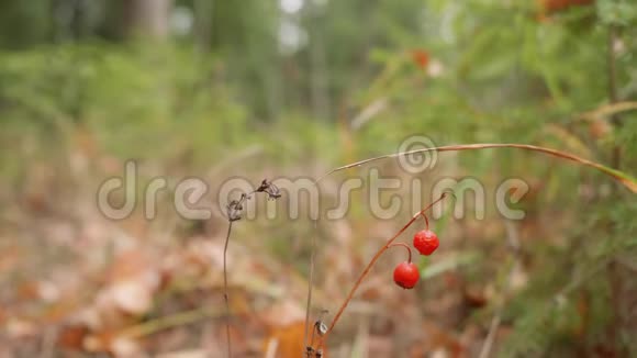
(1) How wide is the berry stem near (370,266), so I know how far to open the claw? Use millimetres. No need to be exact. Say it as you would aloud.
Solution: two millimetres
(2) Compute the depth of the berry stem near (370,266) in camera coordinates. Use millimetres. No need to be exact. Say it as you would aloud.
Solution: two hundred seven millimetres
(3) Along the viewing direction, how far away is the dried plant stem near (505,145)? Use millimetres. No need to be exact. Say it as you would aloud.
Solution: one hundred ninety millimetres
